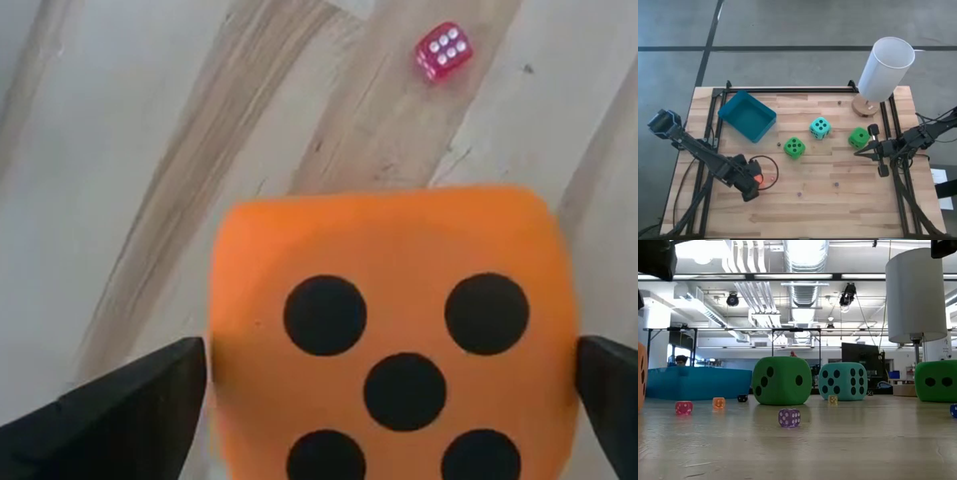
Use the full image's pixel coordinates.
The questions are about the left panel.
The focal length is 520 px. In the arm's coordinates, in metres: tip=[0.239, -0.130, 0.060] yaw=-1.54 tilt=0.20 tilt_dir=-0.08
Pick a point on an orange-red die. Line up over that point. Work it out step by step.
Orange-red die: at (393, 294)
Going straight down, the gripper lands at: (394, 355)
Gap right in the image ~ -0.001 m
Gap up in the image ~ 0.014 m
Image right, in the arm's axes = (cos(yaw), sin(yaw)) = (cos(-1.54), sin(-1.54)) = (0.031, -1.000)
Image up, in the arm's axes = (-sin(yaw), cos(yaw)) = (1.000, 0.031)
Move = gap right * image right + gap up * image up = -0.001 * (0.031, -1.000) + 0.014 * (1.000, 0.031) = (0.014, 0.001) m
Target = tip + move = (0.239, -0.130) + (0.014, 0.001) = (0.253, -0.129) m
Distance to move = sqrt(0.014**2 + 0.001**2) = 0.014 m
Lined up already (within 0.02 m)? 0.014 < 0.02, so yes
